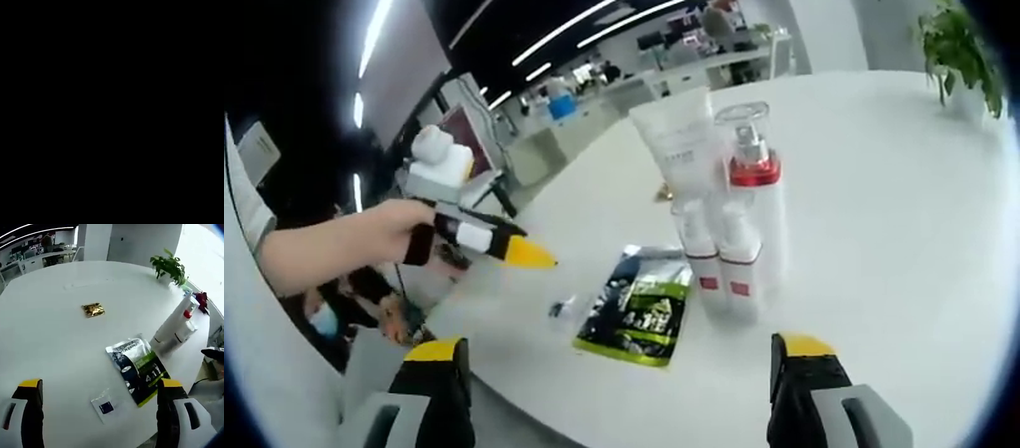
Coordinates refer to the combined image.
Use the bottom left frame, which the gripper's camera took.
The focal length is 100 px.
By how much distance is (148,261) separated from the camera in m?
1.91

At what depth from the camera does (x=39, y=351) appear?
0.19 m

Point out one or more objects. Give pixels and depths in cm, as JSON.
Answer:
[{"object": "flat pouch", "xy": [139, 369], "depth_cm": 21.5}, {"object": "desk", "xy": [41, 326], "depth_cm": 22.8}, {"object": "bottles", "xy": [174, 329], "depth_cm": 19.1}]

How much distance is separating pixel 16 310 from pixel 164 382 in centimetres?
47.6

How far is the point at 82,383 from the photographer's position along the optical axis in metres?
0.17

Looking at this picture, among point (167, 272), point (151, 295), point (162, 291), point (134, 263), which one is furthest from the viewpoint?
point (134, 263)

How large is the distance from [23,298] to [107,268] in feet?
2.05

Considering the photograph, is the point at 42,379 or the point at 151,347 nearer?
the point at 42,379

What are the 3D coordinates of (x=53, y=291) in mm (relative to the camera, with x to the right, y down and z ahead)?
(-245, -191, 338)

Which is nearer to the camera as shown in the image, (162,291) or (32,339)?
(32,339)

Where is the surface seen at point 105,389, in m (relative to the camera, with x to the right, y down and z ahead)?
(-0.010, 0.108, 0.177)

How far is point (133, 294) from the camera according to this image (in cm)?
42.8

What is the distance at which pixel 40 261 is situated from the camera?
1.14 m

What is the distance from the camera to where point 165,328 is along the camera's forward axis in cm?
20.6

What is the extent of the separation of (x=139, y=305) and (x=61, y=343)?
0.32 meters

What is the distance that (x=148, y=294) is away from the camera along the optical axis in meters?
0.47

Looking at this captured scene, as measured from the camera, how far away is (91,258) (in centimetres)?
204.6

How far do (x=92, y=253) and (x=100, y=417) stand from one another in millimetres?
2982
